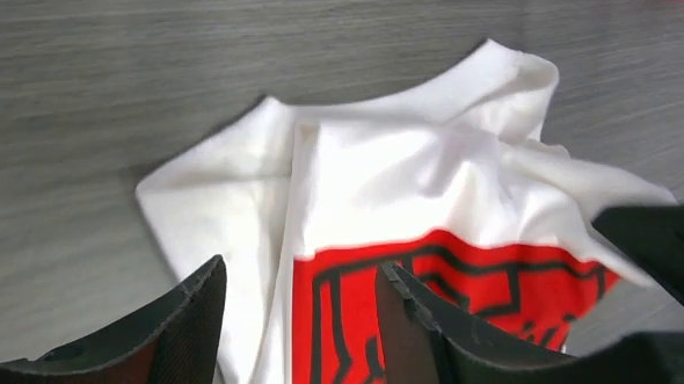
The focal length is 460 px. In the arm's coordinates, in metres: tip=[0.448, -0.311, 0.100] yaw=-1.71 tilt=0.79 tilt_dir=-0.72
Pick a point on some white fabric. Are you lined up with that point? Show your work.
White fabric: pixel (296, 181)
Going straight down, the gripper lands at: (230, 218)
Error right in the picture ≈ 0.028 m
Error up in the picture ≈ 0.016 m
Picture right, in the arm's axes = (cos(yaw), sin(yaw)) = (cos(-1.71), sin(-1.71)) = (-0.139, -0.990)
Picture up, in the arm's axes = (-sin(yaw), cos(yaw)) = (0.990, -0.139)
Move = error right · picture right + error up · picture up = 0.028 · (-0.139, -0.990) + 0.016 · (0.990, -0.139) = (0.012, -0.030) m
Target = tip + move = (0.448, -0.311) + (0.012, -0.030) = (0.460, -0.341) m
Distance to move = √(0.012² + (-0.030)²) = 0.032 m
Lined up (within 0.02 m)? 0.032 ≥ 0.02, so no
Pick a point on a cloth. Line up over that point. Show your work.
Cloth: pixel (435, 178)
Going straight down, the gripper lands at: (230, 218)
Error right in the picture ≈ 0.095 m
Error up in the picture ≈ 0.015 m
Picture right, in the arm's axes = (cos(yaw), sin(yaw)) = (cos(-1.71), sin(-1.71)) = (-0.139, -0.990)
Picture up, in the arm's axes = (-sin(yaw), cos(yaw)) = (0.990, -0.139)
Move = error right · picture right + error up · picture up = 0.095 · (-0.139, -0.990) + 0.015 · (0.990, -0.139) = (0.002, -0.096) m
Target = tip + move = (0.448, -0.311) + (0.002, -0.096) = (0.450, -0.407) m
Distance to move = √(0.002² + (-0.096)²) = 0.096 m
Lined up before the move (within 0.02 m)? 0.096 ≥ 0.02, so no
